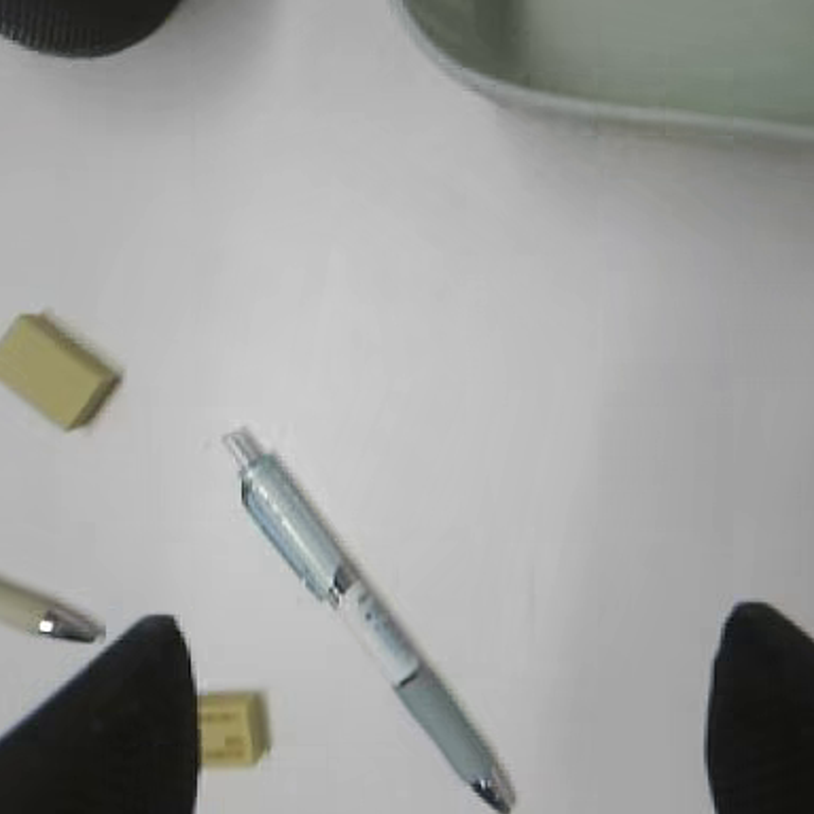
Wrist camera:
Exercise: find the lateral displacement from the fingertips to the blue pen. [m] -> About 0.024 meters to the left, I think.
